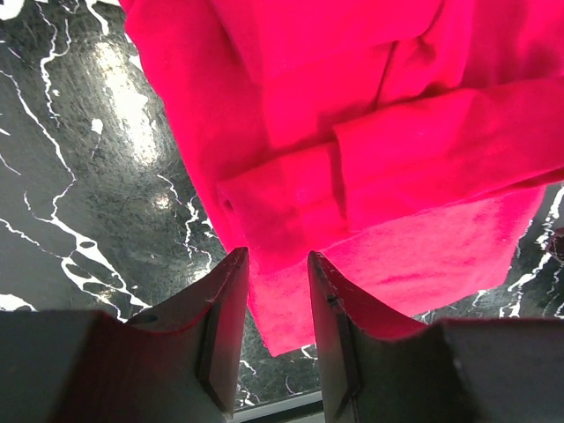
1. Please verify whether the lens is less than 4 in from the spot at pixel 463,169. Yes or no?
No
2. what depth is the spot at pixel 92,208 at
6.6 in
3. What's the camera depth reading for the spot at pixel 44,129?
5.7 in
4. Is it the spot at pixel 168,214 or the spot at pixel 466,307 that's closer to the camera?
The spot at pixel 168,214
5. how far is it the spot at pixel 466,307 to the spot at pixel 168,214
9.5 in
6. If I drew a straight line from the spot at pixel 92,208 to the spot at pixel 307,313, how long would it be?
5.5 in
